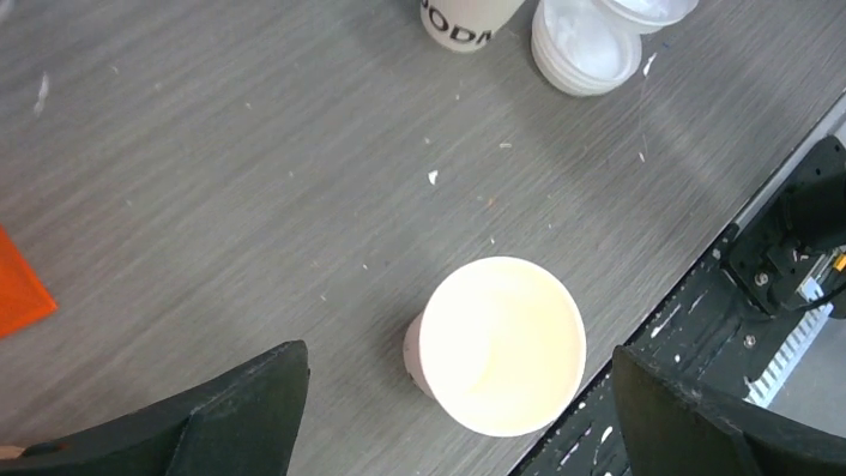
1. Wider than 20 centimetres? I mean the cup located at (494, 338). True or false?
False
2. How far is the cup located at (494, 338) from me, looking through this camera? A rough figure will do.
About 0.35 metres
